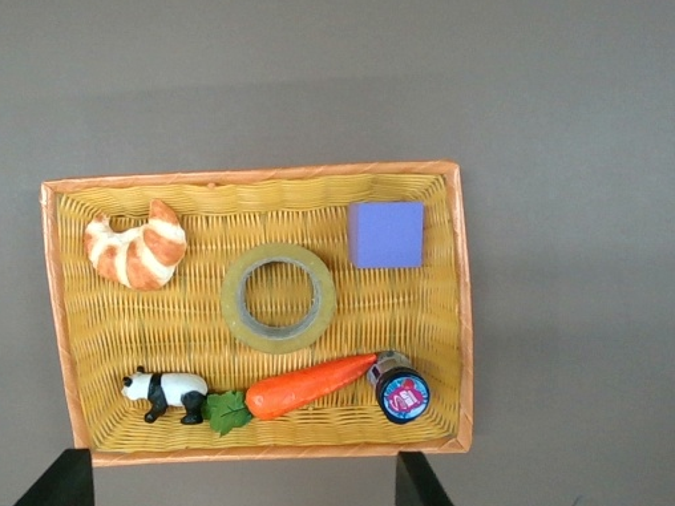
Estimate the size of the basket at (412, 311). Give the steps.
Real size ~ 39.6 cm
Edge pixels: (55, 324), (469, 304)
Apparent size = sqrt((469 - 55)**2 + (324 - 304)**2) = 414 px
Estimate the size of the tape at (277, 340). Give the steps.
Real size ~ 11.1 cm
Edge pixels: (221, 298), (335, 298)
Apparent size = 335 - 221 = 114 px
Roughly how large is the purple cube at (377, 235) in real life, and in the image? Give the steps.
Real size ~ 6.8 cm
Edge pixels: (348, 235), (421, 235)
Apparent size = 421 - 348 = 73 px
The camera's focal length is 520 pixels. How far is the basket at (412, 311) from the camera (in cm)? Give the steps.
Distance from the camera = focal length * real size / apparent size = 520 * 39.6 / 414 = 49.7 cm
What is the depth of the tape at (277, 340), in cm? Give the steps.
Distance from the camera = focal length * real size / apparent size = 520 * 11.1 / 114 = 50.6 cm
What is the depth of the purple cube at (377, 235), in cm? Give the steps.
Distance from the camera = focal length * real size / apparent size = 520 * 6.8 / 73 = 48.4 cm
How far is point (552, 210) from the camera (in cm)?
54.0
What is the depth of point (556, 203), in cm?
53.9
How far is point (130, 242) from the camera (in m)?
0.508
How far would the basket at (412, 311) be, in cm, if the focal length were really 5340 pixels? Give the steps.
Distance from the camera = focal length * real size / apparent size = 5340 * 39.6 / 414 = 510.8 cm
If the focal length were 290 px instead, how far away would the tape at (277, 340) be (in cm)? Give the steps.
Distance from the camera = focal length * real size / apparent size = 290 * 11.1 / 114 = 28.2 cm
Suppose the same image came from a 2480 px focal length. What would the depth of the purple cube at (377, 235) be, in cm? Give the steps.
Distance from the camera = focal length * real size / apparent size = 2480 * 6.8 / 73 = 231.0 cm
